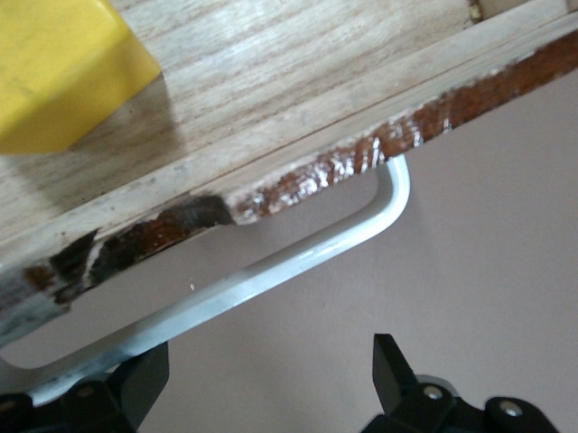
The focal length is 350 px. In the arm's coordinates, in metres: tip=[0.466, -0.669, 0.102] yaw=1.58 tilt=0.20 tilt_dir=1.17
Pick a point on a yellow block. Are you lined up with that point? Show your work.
Yellow block: pixel (73, 62)
Where the gripper would land: (252, 277)
Offset right in the image ≈ -0.051 m
Offset up in the image ≈ 0.111 m
Image right, in the arm's axes = (cos(yaw), sin(yaw)) = (cos(1.58), sin(1.58)) = (-0.009, 1.000)
Image up, in the arm's axes = (-sin(yaw), cos(yaw)) = (-1.000, -0.009)
Move = offset right · image right + offset up · image up = -0.051 · (-0.009, 1.000) + 0.111 · (-1.000, -0.009) = (-0.111, -0.052) m
Target = tip + move = (0.466, -0.669) + (-0.111, -0.052) = (0.355, -0.721) m
Length of the move = √((-0.111)² + (-0.052)²) = 0.123 m
Lined up (within 0.02 m)? 0.123 ≥ 0.02, so no
